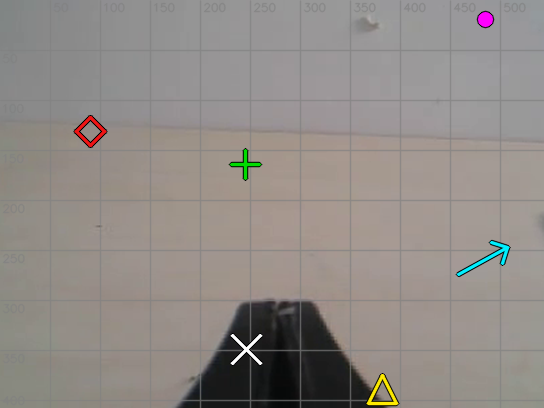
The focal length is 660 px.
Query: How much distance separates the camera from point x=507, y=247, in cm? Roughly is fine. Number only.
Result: 54
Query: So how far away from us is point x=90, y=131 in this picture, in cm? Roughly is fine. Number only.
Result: 68
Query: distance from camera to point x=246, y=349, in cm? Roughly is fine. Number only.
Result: 10
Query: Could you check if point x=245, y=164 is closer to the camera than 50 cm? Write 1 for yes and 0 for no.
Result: 0
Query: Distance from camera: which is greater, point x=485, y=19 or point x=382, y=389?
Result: point x=485, y=19
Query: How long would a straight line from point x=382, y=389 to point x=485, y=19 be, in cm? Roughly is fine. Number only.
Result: 43
